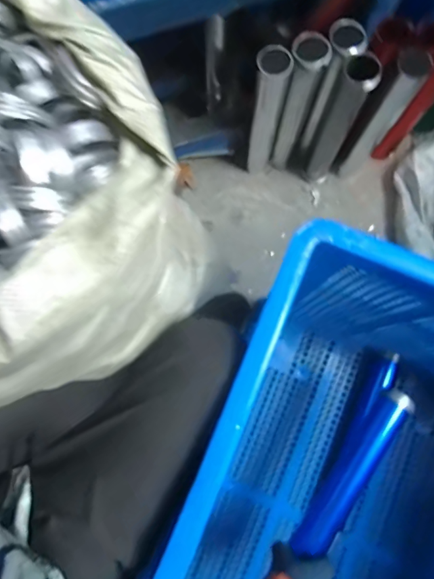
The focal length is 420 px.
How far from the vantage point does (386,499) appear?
2.820ft

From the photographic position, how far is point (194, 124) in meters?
0.82

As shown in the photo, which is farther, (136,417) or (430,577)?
(430,577)

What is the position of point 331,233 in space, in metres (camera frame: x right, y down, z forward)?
(0.120, -0.059, 0.442)

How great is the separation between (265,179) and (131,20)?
53.0 centimetres

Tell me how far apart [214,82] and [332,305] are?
0.53 metres

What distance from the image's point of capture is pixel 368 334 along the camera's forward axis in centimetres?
85.5

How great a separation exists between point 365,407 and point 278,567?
36.8 centimetres

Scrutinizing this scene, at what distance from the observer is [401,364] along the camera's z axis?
84.3 centimetres

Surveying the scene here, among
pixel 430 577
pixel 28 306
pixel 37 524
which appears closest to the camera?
pixel 28 306

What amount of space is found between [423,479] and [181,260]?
2.339 feet

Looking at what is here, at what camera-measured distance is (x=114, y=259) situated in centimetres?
29.5

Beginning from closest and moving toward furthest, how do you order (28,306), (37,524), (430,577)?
1. (28,306)
2. (37,524)
3. (430,577)

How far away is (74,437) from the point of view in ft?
1.55

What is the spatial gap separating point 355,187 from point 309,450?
58.6 centimetres

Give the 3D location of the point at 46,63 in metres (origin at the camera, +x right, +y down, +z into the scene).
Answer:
(-0.135, -0.179, 0.325)

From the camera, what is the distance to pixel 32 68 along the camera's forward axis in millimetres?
311

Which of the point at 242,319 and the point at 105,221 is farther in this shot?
the point at 242,319

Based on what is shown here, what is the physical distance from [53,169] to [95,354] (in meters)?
0.18

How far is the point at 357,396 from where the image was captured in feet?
2.85

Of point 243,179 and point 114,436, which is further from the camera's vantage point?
point 243,179

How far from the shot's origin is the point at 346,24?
627mm

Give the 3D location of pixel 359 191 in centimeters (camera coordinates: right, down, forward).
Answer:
(33.2, -23.0, 98.4)
